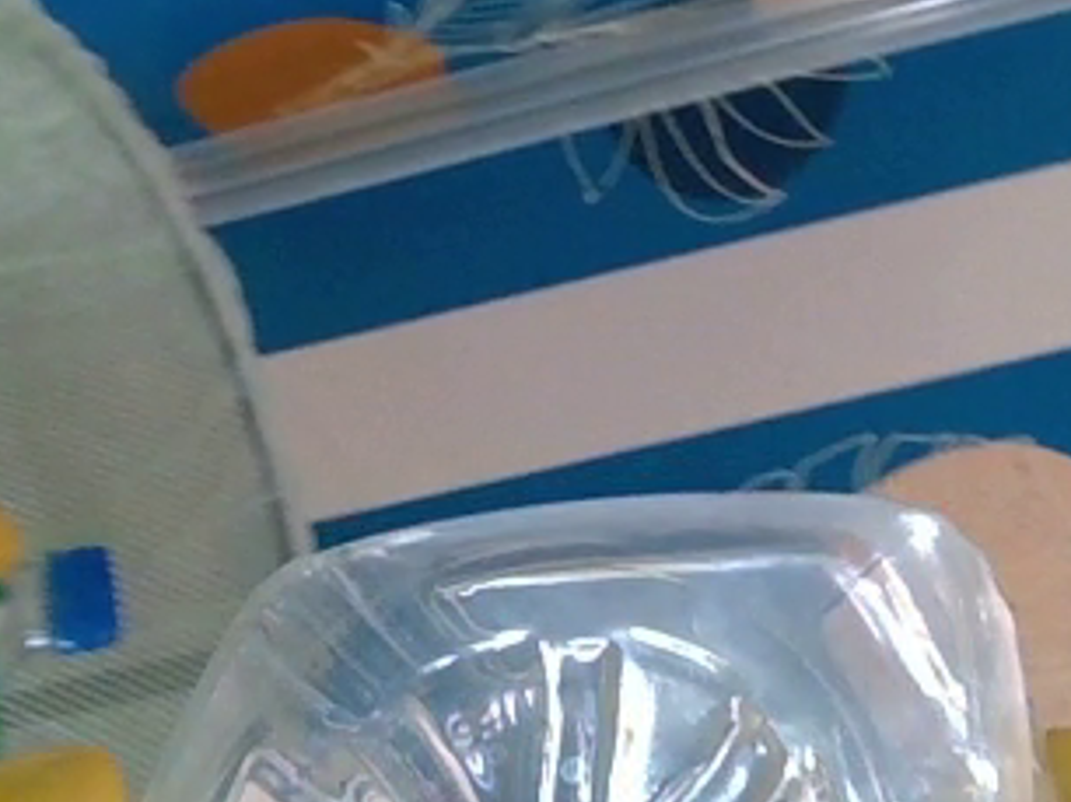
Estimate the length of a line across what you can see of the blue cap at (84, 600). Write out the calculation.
Physical size ≈ 2.9 cm
Endpoints: (84, 548), (84, 649)
Size in pixels = 649 − 548 = 101 px
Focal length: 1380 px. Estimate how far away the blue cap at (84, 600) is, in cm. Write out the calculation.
Depth = focal length × physical size / size in pixels = 1380 × 2.9 / 101 = 39.6 cm
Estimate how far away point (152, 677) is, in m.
0.401
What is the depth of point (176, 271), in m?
0.389
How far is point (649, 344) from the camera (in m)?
0.842
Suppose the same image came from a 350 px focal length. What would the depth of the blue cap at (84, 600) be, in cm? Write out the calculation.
Depth = focal length × physical size / size in pixels = 350 × 2.9 / 101 = 10.0 cm
